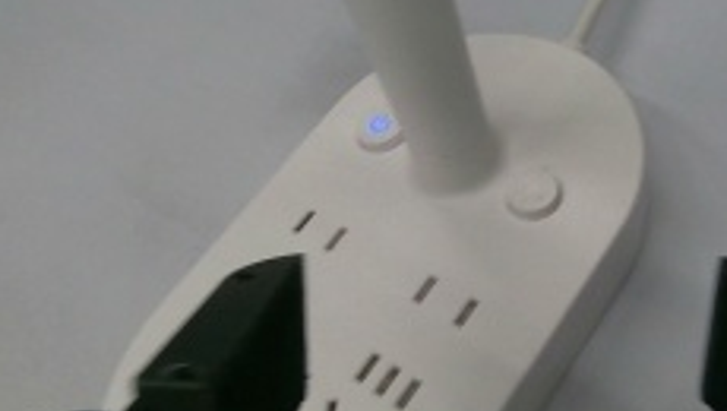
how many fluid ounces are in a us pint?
there are 16 us fluid ounces in a us pint.
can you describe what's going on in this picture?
a pale device with rounded ends sits on a plain grey surface, with a thick post rising from it, a round button on either side of the post and several narrow slots in its top. dark gripper fingers poke in from the lower left and the right edge, and a cord runs off behind the device.
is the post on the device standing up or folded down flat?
it's standing up from the base.
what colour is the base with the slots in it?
white or off-white
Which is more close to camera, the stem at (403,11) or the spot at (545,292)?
stem at (403,11)
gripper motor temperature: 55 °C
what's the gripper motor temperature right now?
the gripper motor is at 55 °C.
